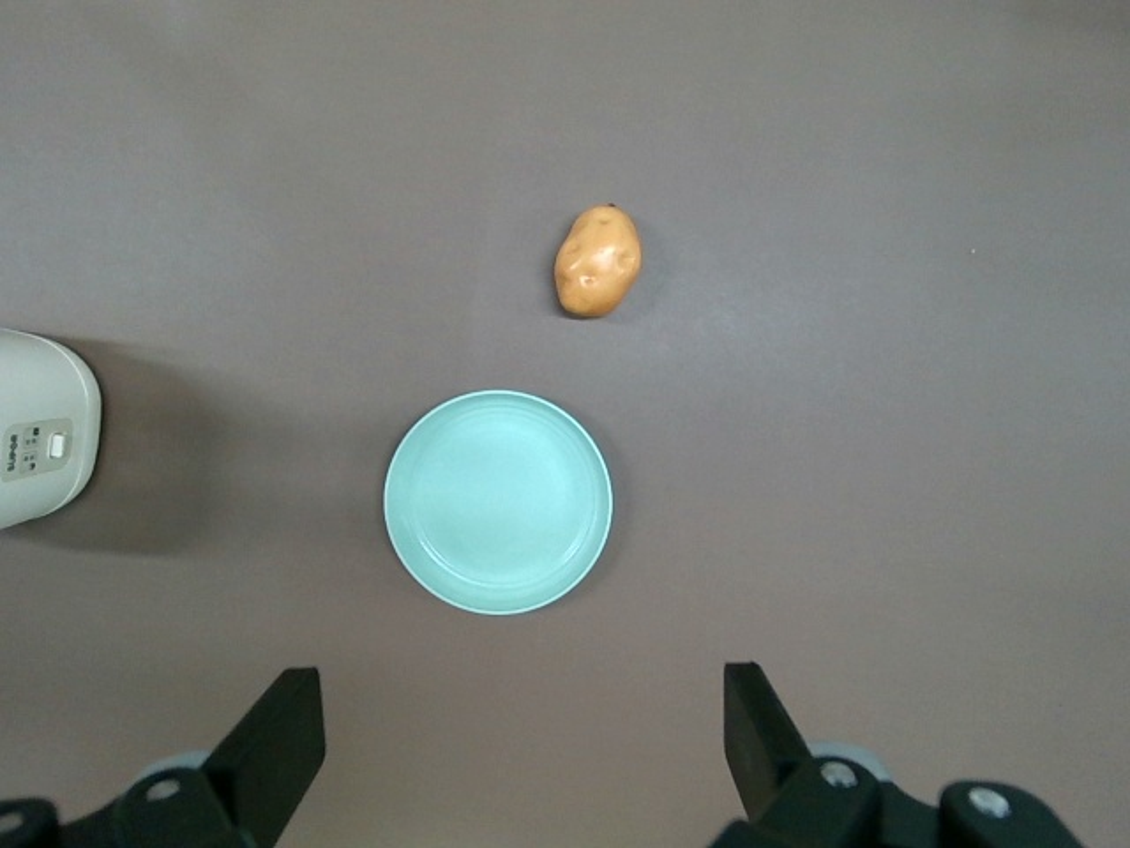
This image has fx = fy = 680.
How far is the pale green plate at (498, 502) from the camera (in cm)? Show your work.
True size ≈ 20.0 cm
Opposite edges: (384, 503), (613, 503)
Size in the image = 613 - 384 = 229 px
Depth = focal length · true size / size in the image = 680 · 20.0 / 229 = 59.4 cm
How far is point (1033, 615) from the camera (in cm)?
63.5
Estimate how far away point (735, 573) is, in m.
0.626
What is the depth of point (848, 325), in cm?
60.7
